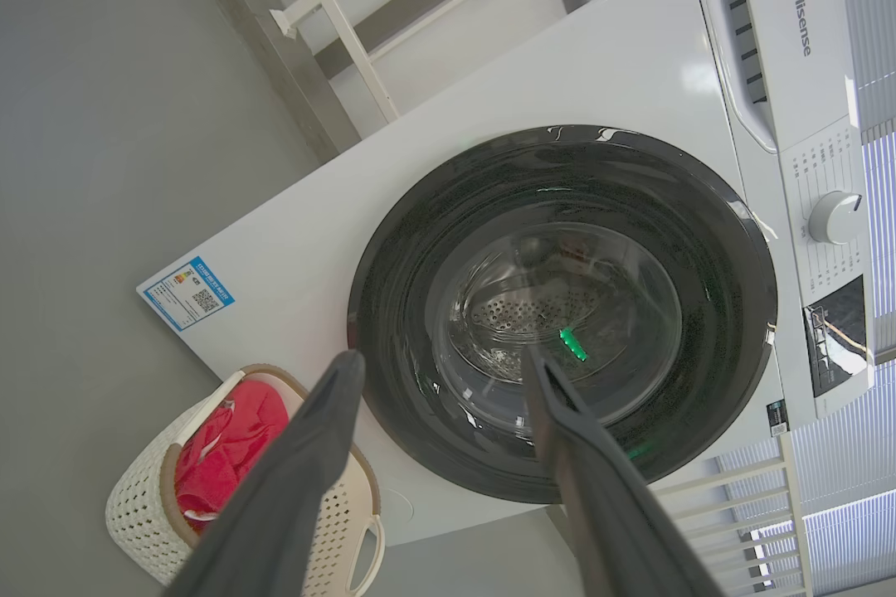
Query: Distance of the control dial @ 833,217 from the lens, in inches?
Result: 15.0
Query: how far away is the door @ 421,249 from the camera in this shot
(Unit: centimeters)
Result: 41.6
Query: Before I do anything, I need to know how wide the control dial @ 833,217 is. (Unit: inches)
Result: 2.3
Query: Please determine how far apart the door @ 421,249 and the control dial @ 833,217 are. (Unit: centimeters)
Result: 39.9
